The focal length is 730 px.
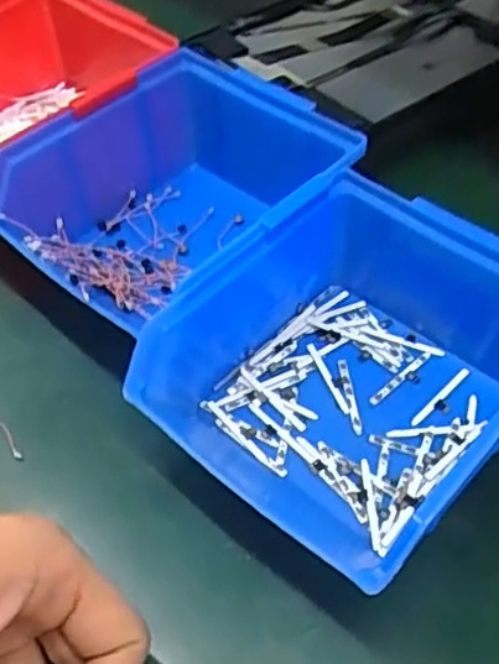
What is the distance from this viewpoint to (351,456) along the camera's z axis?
0.298 meters

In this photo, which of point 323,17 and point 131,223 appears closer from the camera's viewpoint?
point 131,223

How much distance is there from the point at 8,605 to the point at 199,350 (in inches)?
5.73

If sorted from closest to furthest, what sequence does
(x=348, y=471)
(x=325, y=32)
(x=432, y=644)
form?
1. (x=432, y=644)
2. (x=348, y=471)
3. (x=325, y=32)

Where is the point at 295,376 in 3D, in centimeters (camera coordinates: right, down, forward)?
(2.0, 2.0, 32.6)

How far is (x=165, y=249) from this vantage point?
0.381 metres

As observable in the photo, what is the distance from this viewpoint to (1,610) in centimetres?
19.9

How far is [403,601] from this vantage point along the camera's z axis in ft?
0.851

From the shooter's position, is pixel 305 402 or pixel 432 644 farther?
pixel 305 402

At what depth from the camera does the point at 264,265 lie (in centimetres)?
34.0

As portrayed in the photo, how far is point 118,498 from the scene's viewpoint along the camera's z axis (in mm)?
290

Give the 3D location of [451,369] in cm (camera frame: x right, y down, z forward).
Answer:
(8.9, 1.7, 32.7)

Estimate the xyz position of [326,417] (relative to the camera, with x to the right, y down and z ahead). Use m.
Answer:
(0.033, 0.037, 0.313)

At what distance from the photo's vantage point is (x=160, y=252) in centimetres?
37.8

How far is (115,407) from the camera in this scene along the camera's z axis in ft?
1.028

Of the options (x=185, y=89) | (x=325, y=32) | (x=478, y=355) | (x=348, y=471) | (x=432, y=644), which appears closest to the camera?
(x=432, y=644)

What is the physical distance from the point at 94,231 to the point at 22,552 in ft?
0.716

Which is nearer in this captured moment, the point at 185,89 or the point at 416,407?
the point at 416,407

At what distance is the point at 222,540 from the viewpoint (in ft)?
0.909

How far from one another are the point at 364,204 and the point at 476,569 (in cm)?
15.4

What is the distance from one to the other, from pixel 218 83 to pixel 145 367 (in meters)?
0.167

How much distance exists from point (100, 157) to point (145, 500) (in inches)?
6.88
